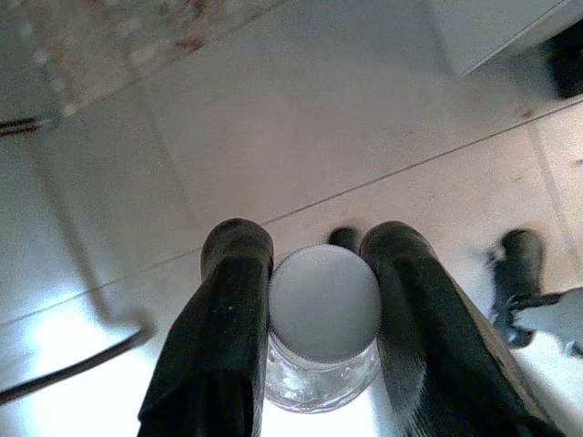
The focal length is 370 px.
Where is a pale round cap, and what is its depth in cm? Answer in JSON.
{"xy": [324, 296], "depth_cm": 8.0}
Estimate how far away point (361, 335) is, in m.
0.08
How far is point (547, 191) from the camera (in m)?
0.62
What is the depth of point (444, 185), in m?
0.63
